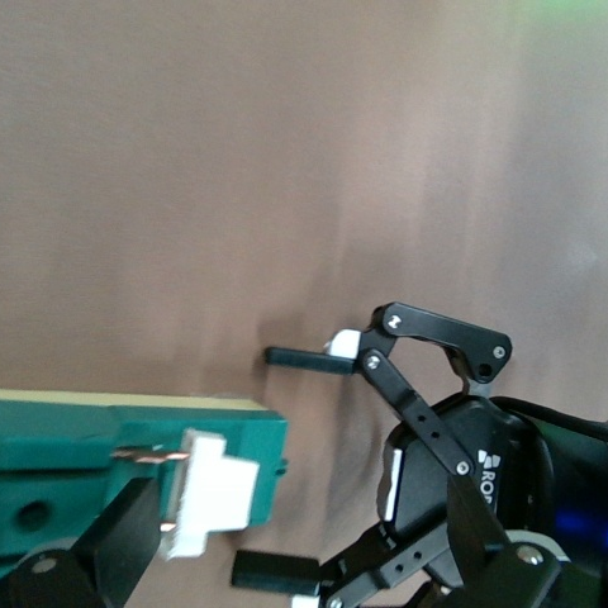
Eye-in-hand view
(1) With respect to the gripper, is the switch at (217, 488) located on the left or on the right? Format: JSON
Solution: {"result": "left"}
